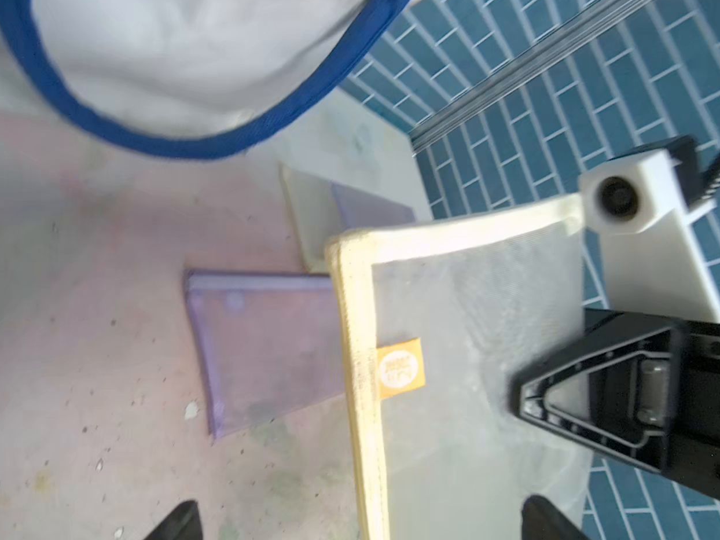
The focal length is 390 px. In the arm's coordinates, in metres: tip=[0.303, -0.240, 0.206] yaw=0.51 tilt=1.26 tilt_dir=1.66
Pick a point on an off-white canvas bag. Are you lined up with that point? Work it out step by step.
Off-white canvas bag: pixel (179, 31)
Going straight down, the gripper lands at: (62, 530)
Error right in the picture ≈ -0.066 m, ignoring height (the point only appears right of the landing spot because of the viewpoint)
Error up in the picture ≈ 0.180 m
Picture right, in the arm's axes = (cos(yaw), sin(yaw)) = (cos(0.51), sin(0.51)) = (0.873, 0.488)
Picture up, in the arm's axes = (-sin(yaw), cos(yaw)) = (-0.488, 0.873)
Move = error right × picture right + error up × picture up = -0.066 × (0.873, 0.488) + 0.180 × (-0.488, 0.873) = (-0.145, 0.125) m
Goal = tip + move = (0.303, -0.240) + (-0.145, 0.125) = (0.158, -0.115) m
Length of the move = √((-0.145)² + 0.125²) = 0.191 m
Lined up (within 0.02 m)? 0.191 ≥ 0.02, so no
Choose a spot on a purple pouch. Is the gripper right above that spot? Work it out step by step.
Purple pouch: pixel (264, 355)
Going straight down, the gripper lands at: (62, 530)
Error right in the picture ≈ 0.104 m
Error up in the picture ≈ 0.123 m
Picture right, in the arm's axes = (cos(yaw), sin(yaw)) = (cos(0.51), sin(0.51)) = (0.873, 0.488)
Picture up, in the arm's axes = (-sin(yaw), cos(yaw)) = (-0.488, 0.873)
Move = error right × picture right + error up × picture up = 0.104 × (0.873, 0.488) + 0.123 × (-0.488, 0.873) = (0.031, 0.158) m
Goal = tip + move = (0.303, -0.240) + (0.031, 0.158) = (0.334, -0.082) m
Length of the move = √(0.031² + 0.158²) = 0.161 m
Lined up (within 0.02 m)? 0.161 ≥ 0.02, so no
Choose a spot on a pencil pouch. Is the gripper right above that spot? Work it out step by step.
Pencil pouch: pixel (456, 380)
Going straight down, the gripper lands at: (62, 530)
Error right in the picture ≈ 0.055 m
Error up in the picture ≈ 0.043 m
Picture right, in the arm's axes = (cos(yaw), sin(yaw)) = (cos(0.51), sin(0.51)) = (0.873, 0.488)
Picture up, in the arm's axes = (-sin(yaw), cos(yaw)) = (-0.488, 0.873)
Move = error right × picture right + error up × picture up = 0.055 × (0.873, 0.488) + 0.043 × (-0.488, 0.873) = (0.027, 0.064) m
Goal = tip + move = (0.303, -0.240) + (0.027, 0.064) = (0.330, -0.176) m
Length of the move = √(0.027² + 0.064²) = 0.069 m
Lined up (within 0.02 m)? 0.069 ≥ 0.02, so no
